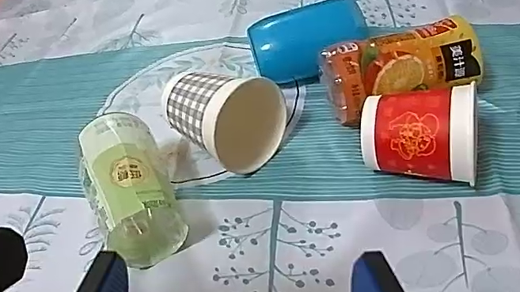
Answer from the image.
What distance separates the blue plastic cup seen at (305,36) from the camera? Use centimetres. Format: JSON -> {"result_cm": 40.8}
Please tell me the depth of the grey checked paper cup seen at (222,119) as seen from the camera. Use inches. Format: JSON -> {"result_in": 13.3}
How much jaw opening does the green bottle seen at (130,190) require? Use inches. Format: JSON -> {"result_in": 2.3}
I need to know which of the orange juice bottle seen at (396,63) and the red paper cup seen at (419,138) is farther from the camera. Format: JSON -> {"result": "orange juice bottle"}
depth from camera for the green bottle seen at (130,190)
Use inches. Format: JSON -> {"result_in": 12.0}
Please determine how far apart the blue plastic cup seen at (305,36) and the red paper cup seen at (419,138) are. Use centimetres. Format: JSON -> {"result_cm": 15.5}
